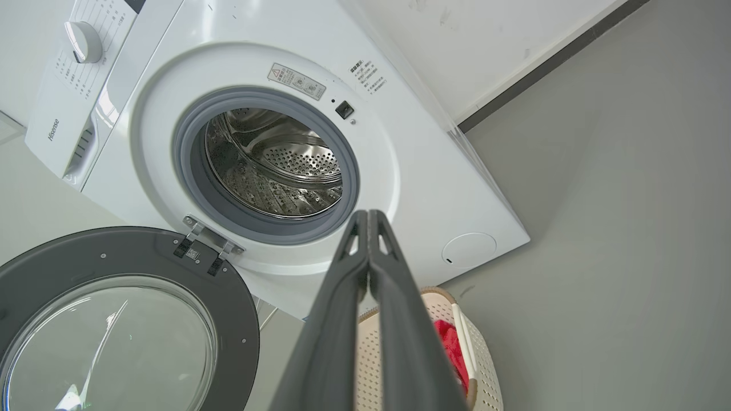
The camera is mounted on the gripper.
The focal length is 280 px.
### The spot at pixel [554, 39] nearer to the lens than the spot at pixel [129, 240]?
[1] Yes
[2] No
2

### Between the spot at pixel [554, 39] and the spot at pixel [257, 60], how far is it?
[1] 1424mm
[2] 930mm
[3] 608mm
2

### So how far is the spot at pixel [499, 214] from the spot at pixel [129, 240]?
[1] 699mm
[2] 250mm
[3] 418mm
[4] 1170mm
1

### So which is further, the spot at pixel [162, 16] or the spot at pixel [499, 214]?
[1] the spot at pixel [162, 16]
[2] the spot at pixel [499, 214]
2

### Verify: the spot at pixel [106, 326] has smaller depth from the camera than the spot at pixel [651, 167].
[1] Yes
[2] No
1

### How much is the distance from the spot at pixel [162, 16] to the spot at pixel [651, 167]?
[1] 869mm
[2] 553mm
1

### What's the distance from my viewpoint to the spot at pixel [257, 60]?
[1] 42mm
[2] 405mm
[3] 190mm
[4] 89mm
2

